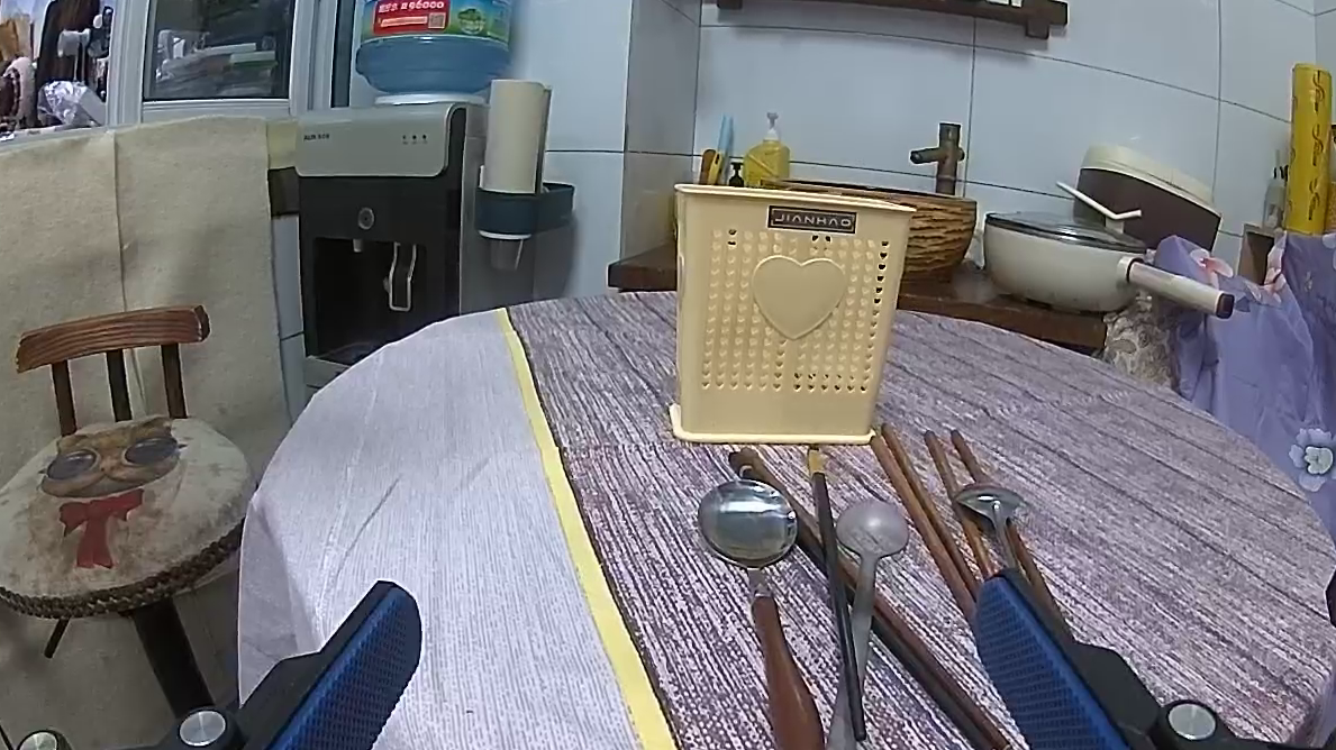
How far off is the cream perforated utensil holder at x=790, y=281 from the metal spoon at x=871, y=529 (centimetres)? 15.5
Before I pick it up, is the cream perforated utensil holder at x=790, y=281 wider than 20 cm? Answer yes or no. no
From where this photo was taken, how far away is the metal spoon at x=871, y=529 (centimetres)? 31.1
